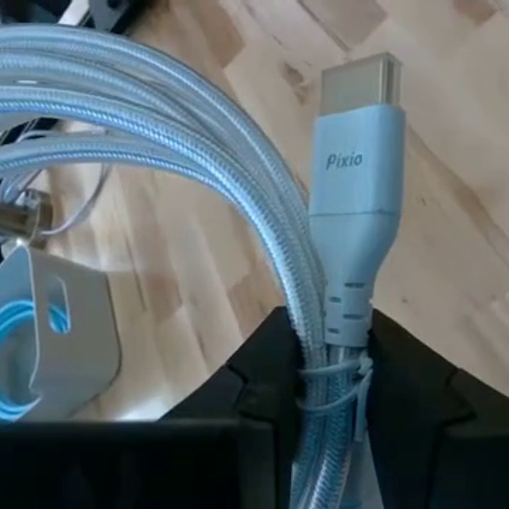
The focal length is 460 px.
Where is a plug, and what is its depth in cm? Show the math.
Position in the image: (361, 125)
Edges: (311, 197), (400, 202)
Apparent size = sqrt((400 - 311)**2 + (202 - 197)**2) = 89 px
True size ~ 1.8 cm
Depth = focal length * true size / apparent size = 460 * 1.8 / 89 = 9.3 cm
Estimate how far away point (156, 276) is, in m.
0.424
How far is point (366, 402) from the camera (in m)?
0.086
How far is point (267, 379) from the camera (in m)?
0.071
